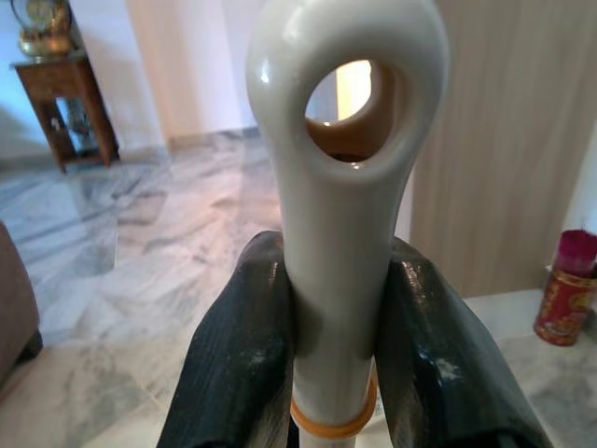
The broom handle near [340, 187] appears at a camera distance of 58 mm.
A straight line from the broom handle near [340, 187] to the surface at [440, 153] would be 922 mm long.
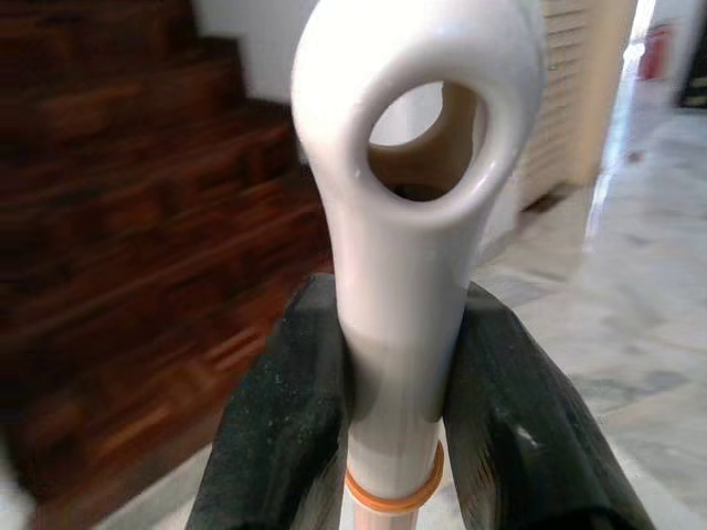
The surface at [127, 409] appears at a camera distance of 838 mm.
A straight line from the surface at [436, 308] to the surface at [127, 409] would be 932 mm long.
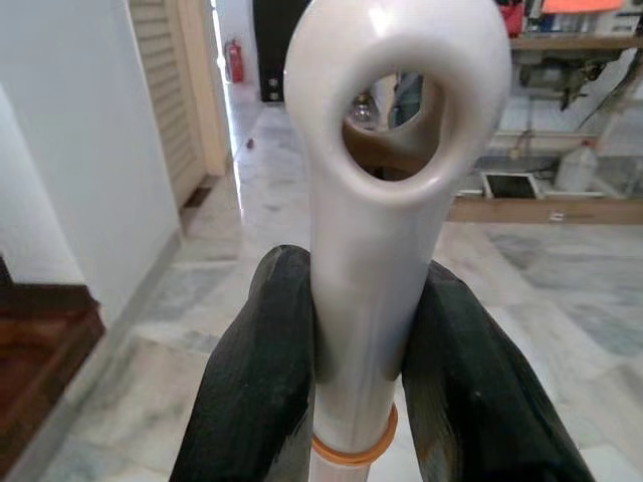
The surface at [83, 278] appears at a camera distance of 992 mm.
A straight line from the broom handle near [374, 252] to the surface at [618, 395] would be 1242 mm long.
